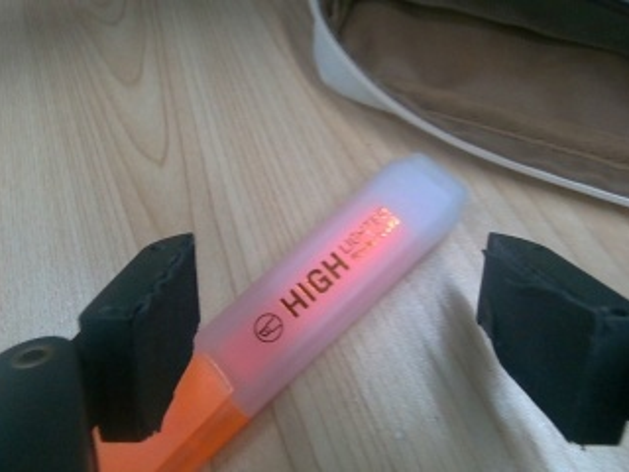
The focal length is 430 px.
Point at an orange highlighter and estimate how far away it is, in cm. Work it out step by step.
Location: (297, 307)
Edge pixels: (247, 291), (312, 360)
Size in pixels = sqrt((312 - 247)**2 + (360 - 291)**2) = 95 px
Actual size ~ 2.4 cm
Distance from the camera = focal length * actual size / size in pixels = 430 * 2.4 / 95 = 10.9 cm
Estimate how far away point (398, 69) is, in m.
0.143
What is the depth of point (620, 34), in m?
0.137
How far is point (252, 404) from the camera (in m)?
0.103
